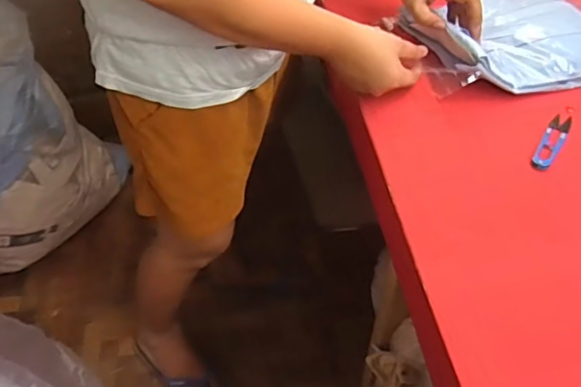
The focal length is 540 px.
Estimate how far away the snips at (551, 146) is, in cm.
64.6
